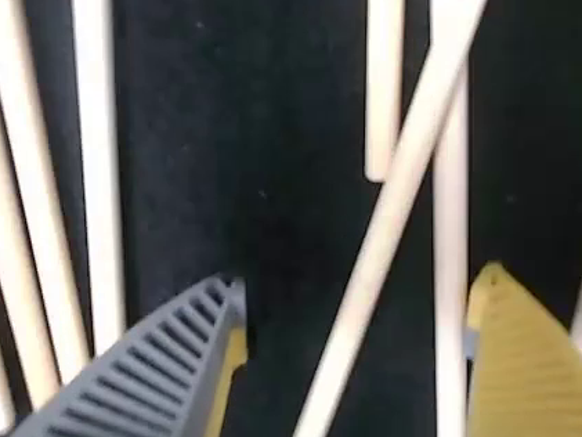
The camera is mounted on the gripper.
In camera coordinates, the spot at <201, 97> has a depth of 11.2 cm.
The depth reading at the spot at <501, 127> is 10.9 cm.
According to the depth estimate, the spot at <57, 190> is 12.0 cm from the camera.
